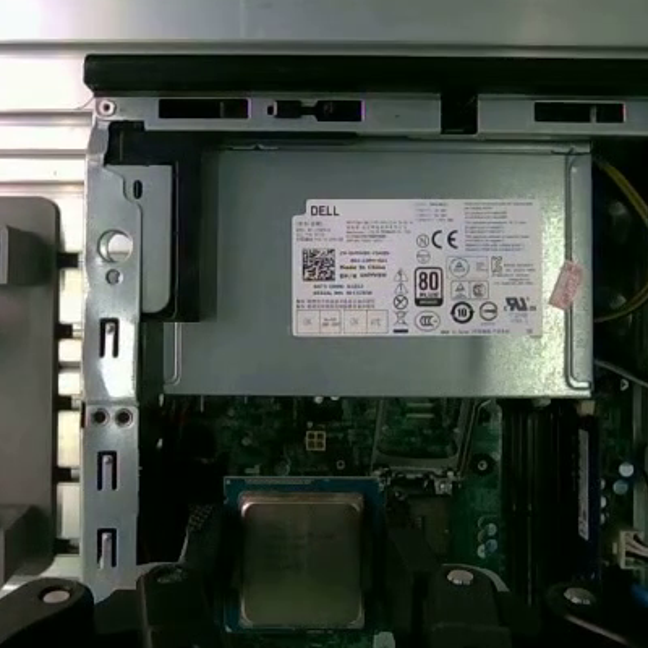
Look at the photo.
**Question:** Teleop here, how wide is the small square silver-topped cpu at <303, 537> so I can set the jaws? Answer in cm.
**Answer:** 2.8 centimeters

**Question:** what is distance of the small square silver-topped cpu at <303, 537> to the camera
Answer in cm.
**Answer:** 14.9 centimeters

